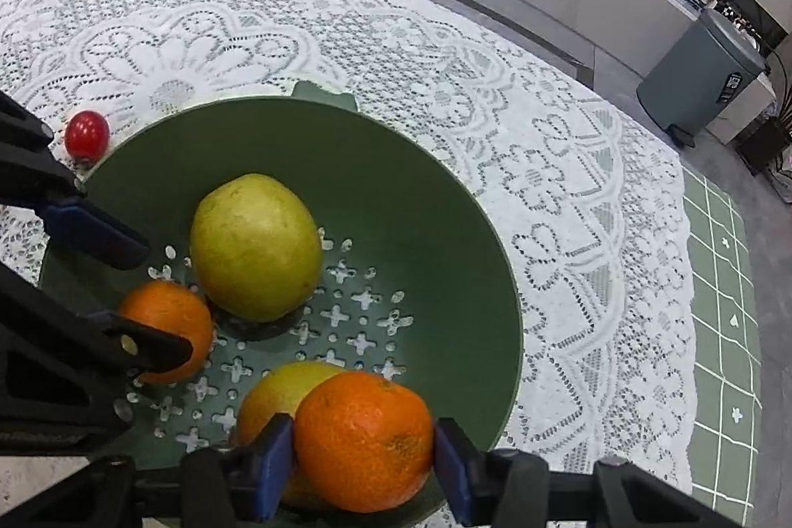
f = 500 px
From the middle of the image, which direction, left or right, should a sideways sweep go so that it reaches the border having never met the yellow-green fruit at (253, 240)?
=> right
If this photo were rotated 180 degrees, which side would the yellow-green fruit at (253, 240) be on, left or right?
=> right
